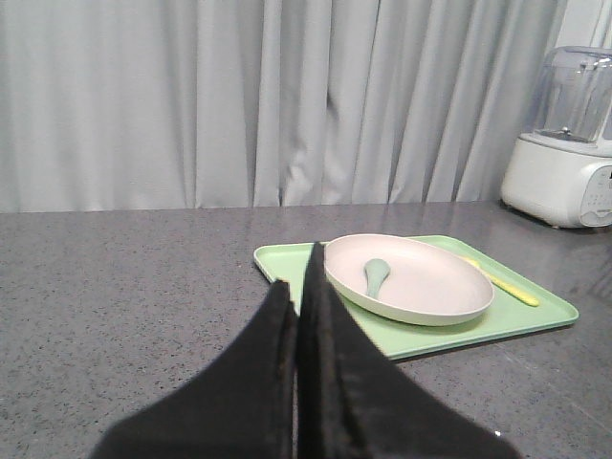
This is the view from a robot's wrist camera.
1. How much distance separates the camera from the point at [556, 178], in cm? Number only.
97.1
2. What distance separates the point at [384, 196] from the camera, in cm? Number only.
101.6
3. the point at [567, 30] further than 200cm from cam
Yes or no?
no
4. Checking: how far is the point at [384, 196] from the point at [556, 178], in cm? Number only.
34.8
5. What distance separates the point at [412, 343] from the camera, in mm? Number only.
512
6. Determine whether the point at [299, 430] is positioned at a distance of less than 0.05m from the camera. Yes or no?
no
